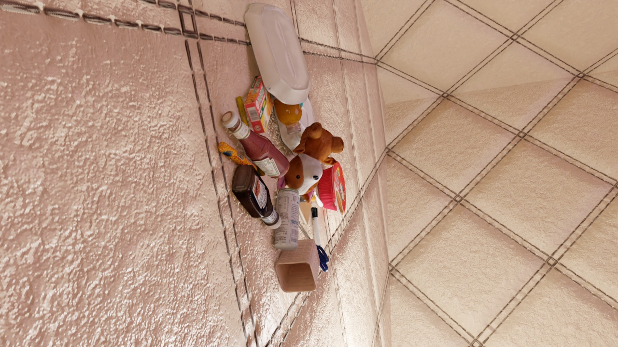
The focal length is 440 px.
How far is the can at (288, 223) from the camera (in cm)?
109.4
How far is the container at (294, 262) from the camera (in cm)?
111.1
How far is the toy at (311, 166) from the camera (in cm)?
115.3
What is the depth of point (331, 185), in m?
1.515
